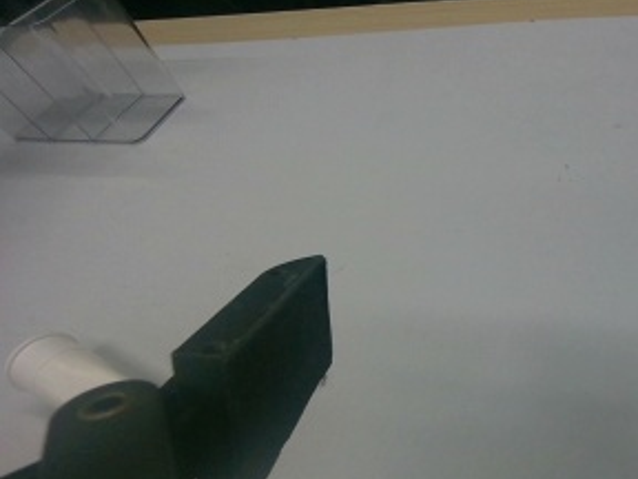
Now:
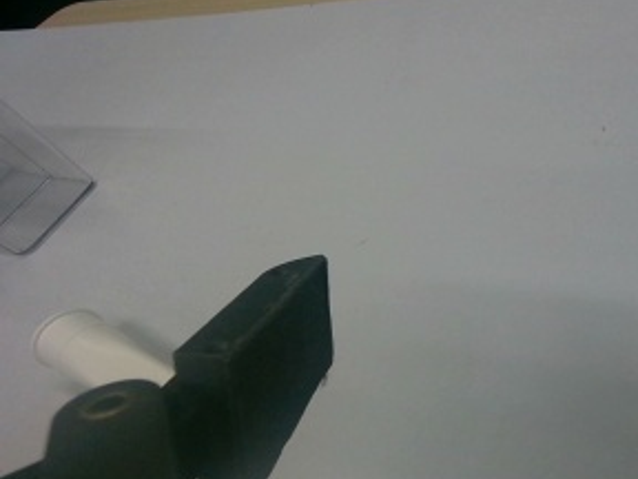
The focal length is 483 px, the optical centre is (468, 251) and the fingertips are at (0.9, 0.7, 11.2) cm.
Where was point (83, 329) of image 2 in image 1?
[59, 352]
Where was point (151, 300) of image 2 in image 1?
[128, 323]
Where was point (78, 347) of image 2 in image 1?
[54, 370]
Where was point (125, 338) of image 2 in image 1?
[101, 361]
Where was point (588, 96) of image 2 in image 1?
[554, 133]
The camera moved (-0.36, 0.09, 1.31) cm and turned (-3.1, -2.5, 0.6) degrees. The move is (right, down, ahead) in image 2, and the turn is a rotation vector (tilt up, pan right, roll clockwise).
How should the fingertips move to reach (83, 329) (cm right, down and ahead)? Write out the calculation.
In image 1: (59, 352)
Lens distortion: small
With the camera's turn undone = (59, 352) rotated by (3.1, 2.5, -0.6) degrees = (99, 326)
Shift in x = 99 - 83 = 16 px
Pixels from centre = 99 - 468 = -369 px
Depth = (focal length · move right - pixels from centre · move ahead) / shift = (483 · (-0.36) - (-369) · 1.31) / 16 = (-173.88 - (-483.39)) / 16 = 309.51 / 16 = 19.3 cm
Right of the camera ≈ -15.6 cm
Down from the camera ≈ 3.1 cm
Offset = (right, down, depth) - fingertips = (-15.6, 3.1, 19.3) - (0.9, 0.7, 11.2) = (-16.5, 2.4, 8.1) cm
Between the fingers? no
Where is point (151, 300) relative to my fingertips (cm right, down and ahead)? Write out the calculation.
In image 1: (128, 323)
Lens distortion: small
With the camera's turn undone = (128, 323) rotated by (3.1, 2.5, -0.6) degrees = (161, 298)
Shift in x = 161 - 151 = 10 px
Pixels from centre = 161 - 468 = -307 px
Depth = (focal length · move right - pixels from centre · move ahead) / shift = (483 · (-0.36) - (-307) · 1.31) / 10 = (-173.88 - (-402.17)) / 10 = 228.29 / 10 = 22.8 cm
Right of the camera = (x - centre x) · depth / focal length = (151 - 468) · 22.8 / 483 = -15.0 cm
Down from the camera = (y - centre y) · depth / focal length = (300 - 251) · 22.8 / 483 = 2.3 cm
Offset = (right, down, depth) - fingertips = (-15.0, 2.3, 22.8) - (0.9, 0.7, 11.2) = (-15.9, 1.6, 11.6) cm
Between the fingers? no
